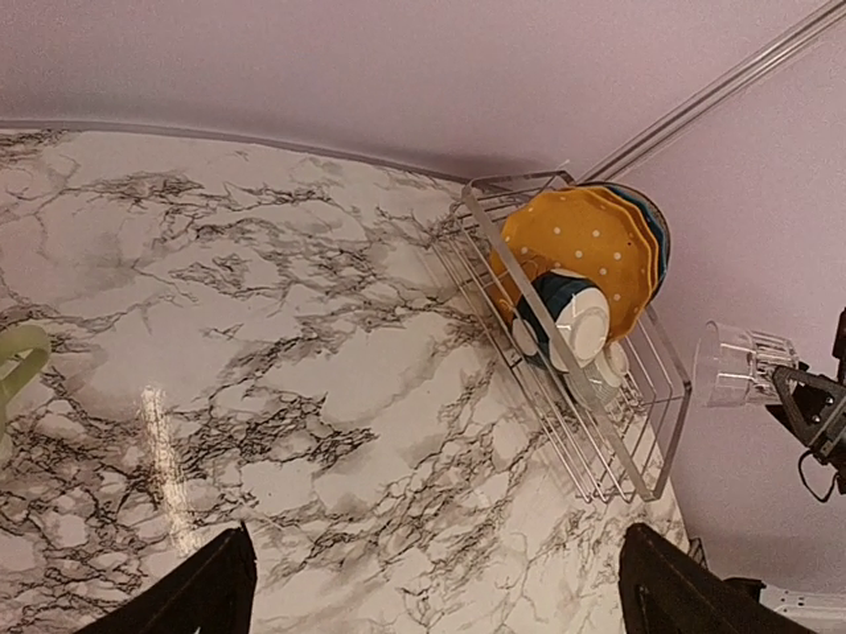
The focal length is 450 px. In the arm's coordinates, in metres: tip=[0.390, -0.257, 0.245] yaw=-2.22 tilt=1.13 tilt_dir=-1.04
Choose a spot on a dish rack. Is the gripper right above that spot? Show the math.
Dish rack: at (615, 448)
Spot straight below the gripper: (218, 553)
Error right in the picture: about 0.337 m
Error up in the picture: about 0.108 m
Picture right, in the arm's axes = (cos(yaw), sin(yaw)) = (cos(-2.22), sin(-2.22)) = (-0.605, -0.797)
Picture up, in the arm's axes = (-sin(yaw), cos(yaw)) = (0.797, -0.605)
Move = error right * picture right + error up * picture up = 0.337 * (-0.605, -0.797) + 0.108 * (0.797, -0.605) = (-0.118, -0.334) m
Goal = tip + move = (0.390, -0.257) + (-0.118, -0.334) = (0.272, -0.591) m
Distance to move = sqrt((-0.118)^2 + (-0.334)^2) = 0.354 m
Lined up (within 0.02 m)? 0.354 >= 0.02, so no
